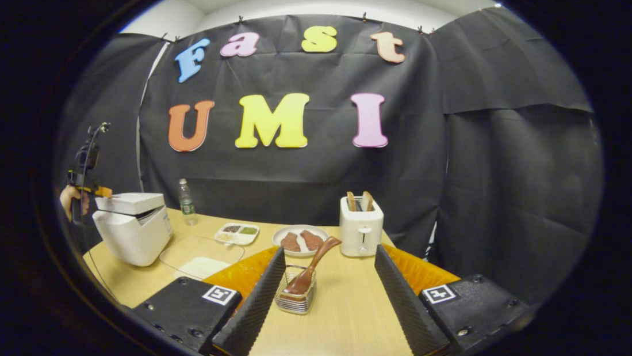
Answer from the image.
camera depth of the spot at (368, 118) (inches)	31.9
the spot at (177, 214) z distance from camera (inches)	30.4
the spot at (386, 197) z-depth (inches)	34.1
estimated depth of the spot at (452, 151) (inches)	28.9
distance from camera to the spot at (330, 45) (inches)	30.6
